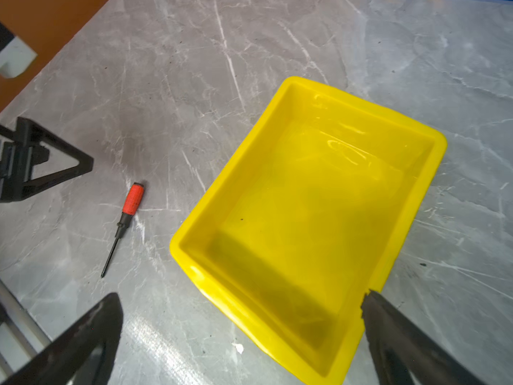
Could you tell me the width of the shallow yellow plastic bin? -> around 7.0 inches
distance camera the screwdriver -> around 13.6 inches
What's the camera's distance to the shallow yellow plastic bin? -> around 11.5 inches
